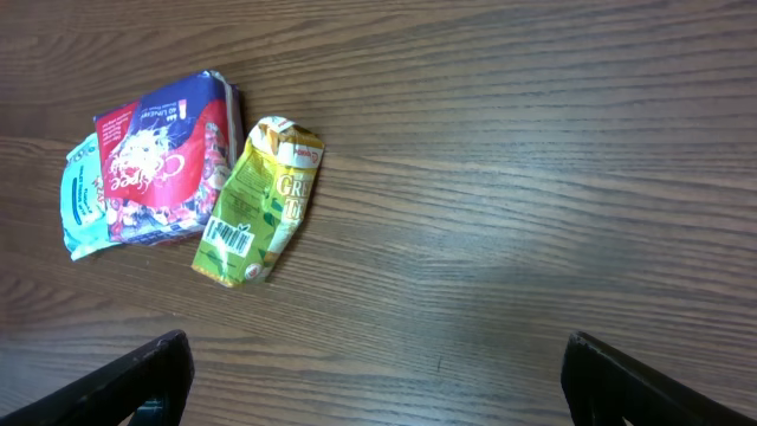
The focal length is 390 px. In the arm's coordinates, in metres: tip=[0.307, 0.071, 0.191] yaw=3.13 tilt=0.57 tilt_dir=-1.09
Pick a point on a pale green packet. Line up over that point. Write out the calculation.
Pale green packet: pixel (258, 212)
Going straight down, the gripper lands at: (452, 275)
Error right in the picture: about -0.146 m
Error up in the picture: about 0.046 m
Picture right, in the arm's axes = (cos(yaw), sin(yaw)) = (cos(3.13), sin(3.13)) = (-1.000, 0.012)
Picture up, in the arm's axes = (-sin(yaw), cos(yaw)) = (-0.012, -1.000)
Move = error right * picture right + error up * picture up = -0.146 * (-1.000, 0.012) + 0.046 * (-0.012, -1.000) = (0.145, -0.048) m
Goal = tip + move = (0.307, 0.071) + (0.145, -0.048) = (0.452, 0.023) m
Distance to move = sqrt(0.145^2 + (-0.048)^2) = 0.153 m
Lined up already (within 0.02 m)? 0.153 >= 0.02, so no
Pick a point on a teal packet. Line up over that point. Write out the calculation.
Teal packet: pixel (83, 194)
Going straight down, the gripper lands at: (452, 275)
Error right in the picture: about -0.343 m
Error up in the picture: about 0.066 m
Picture right, in the arm's axes = (cos(yaw), sin(yaw)) = (cos(3.13), sin(3.13)) = (-1.000, 0.012)
Picture up, in the arm's axes = (-sin(yaw), cos(yaw)) = (-0.012, -1.000)
Move = error right * picture right + error up * picture up = -0.343 * (-1.000, 0.012) + 0.066 * (-0.012, -1.000) = (0.342, -0.070) m
Goal = tip + move = (0.307, 0.071) + (0.342, -0.070) = (0.649, 0.001) m
Distance to move = sqrt(0.342^2 + (-0.070)^2) = 0.349 m
Lined up already (within 0.02 m)? 0.349 >= 0.02, so no
